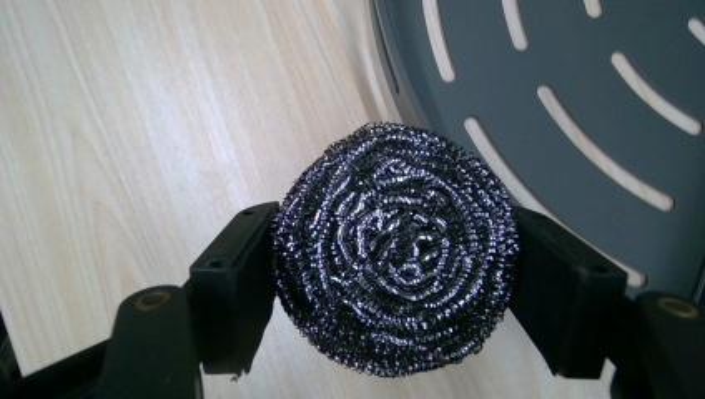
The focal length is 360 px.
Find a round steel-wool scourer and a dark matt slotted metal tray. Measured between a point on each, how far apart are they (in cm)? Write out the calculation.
Round steel-wool scourer: at (398, 240), depth ≈ 6.7 cm
Dark matt slotted metal tray: at (652, 236), depth ≈ 17.7 cm
Gap in the image plane ≈ 14.0 cm
Depth gap = 17.7 - 6.7 = 11.0 cm
Distance = √(gap in the image plane² + depth gap²) = √(14.0² + 11.0²) = 17.8 cm
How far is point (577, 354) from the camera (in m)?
0.066
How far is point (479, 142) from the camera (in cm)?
18.3
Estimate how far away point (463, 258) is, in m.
0.068
